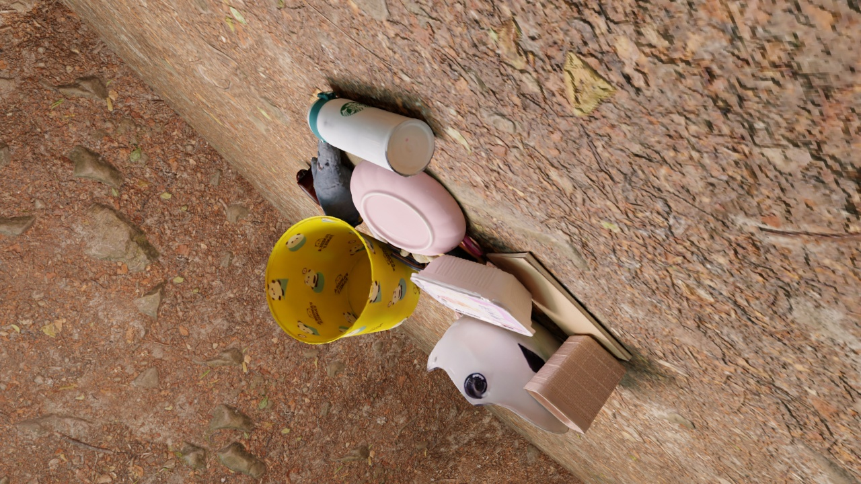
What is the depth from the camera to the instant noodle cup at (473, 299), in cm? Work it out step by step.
Edge pixels: (411, 274), (531, 316)
Physical size across the line of sight ≈ 19.0 cm
Apparent size = √((531 − 411)² + (316 − 274)²) = 127 px
Focal length ≈ 620 px
Distance from the camera = focal length × physical size ÷ apparent size = 620 × 19.0 ÷ 127 = 92.8 cm
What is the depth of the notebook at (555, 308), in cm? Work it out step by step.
Edge pixels: (514, 252), (620, 359)
Physical size across the line of sight ≈ 21.7 cm
Apparent size = √((620 − 514)² + (359 − 252)²) = 151 px
Distance from the camera = focal length × physical size ÷ apparent size = 620 × 21.7 ÷ 151 = 89.1 cm
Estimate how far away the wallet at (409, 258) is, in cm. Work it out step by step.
Edge pixels: (385, 244), (424, 267)
Physical size across the line of sight ≈ 8.7 cm
Apparent size = √((424 − 385)² + (267 − 244)²) = 45 px
Distance from the camera = focal length × physical size ÷ apparent size = 620 × 8.7 ÷ 45 = 119.9 cm
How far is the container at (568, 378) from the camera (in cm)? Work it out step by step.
Edge pixels: (607, 350), (552, 413)
Physical size across the line of sight ≈ 12.1 cm
Apparent size = √((607 − 552)² + (413 − 350)²) = 84 px
Distance from the camera = focal length × physical size ÷ apparent size = 620 × 12.1 ÷ 84 = 89.3 cm
